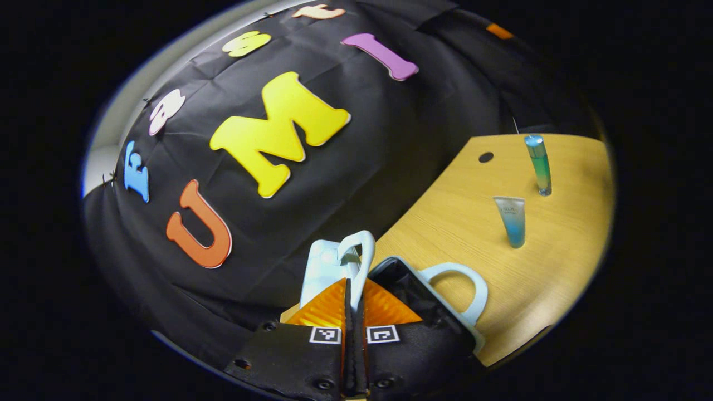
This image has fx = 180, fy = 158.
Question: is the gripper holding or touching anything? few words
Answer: Possibly a light blue mug's handle; contact unclear

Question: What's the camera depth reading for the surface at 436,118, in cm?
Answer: Around 50.6 cm

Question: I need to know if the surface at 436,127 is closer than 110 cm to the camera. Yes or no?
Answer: Yes

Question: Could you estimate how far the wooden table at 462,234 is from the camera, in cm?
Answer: Around 34.1 cm

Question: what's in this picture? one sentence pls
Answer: A fisheye wrist-camera view of a gripper with orange fingers near two light blue mugs on a wooden table, with two small teal containers to the right and colourful letters on a black cloth backdrop.

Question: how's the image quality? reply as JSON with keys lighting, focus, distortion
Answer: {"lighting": "bright enough to see the scene clearly", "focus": "mostly sharp", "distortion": "strong fisheye with black borders"}

